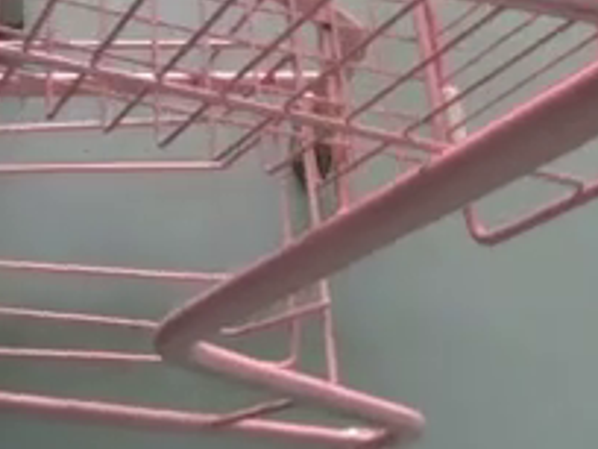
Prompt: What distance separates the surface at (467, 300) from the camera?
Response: 110.4 centimetres

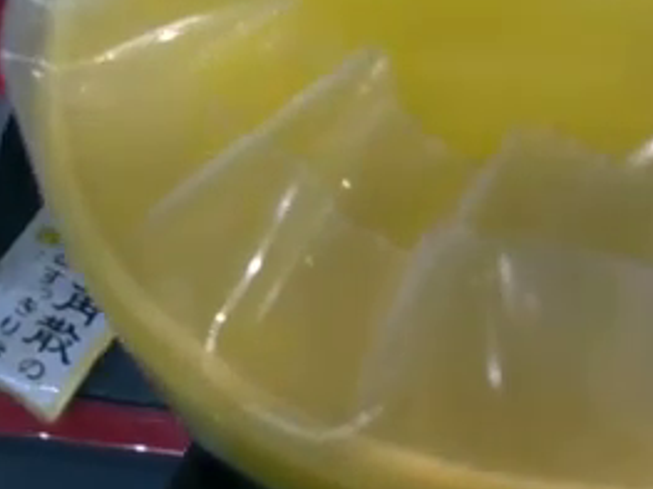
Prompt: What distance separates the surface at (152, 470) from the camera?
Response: 103.5 centimetres

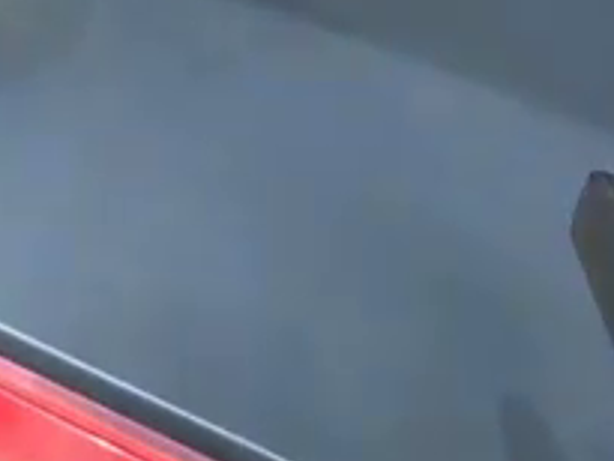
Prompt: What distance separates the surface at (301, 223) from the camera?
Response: 29.4 centimetres

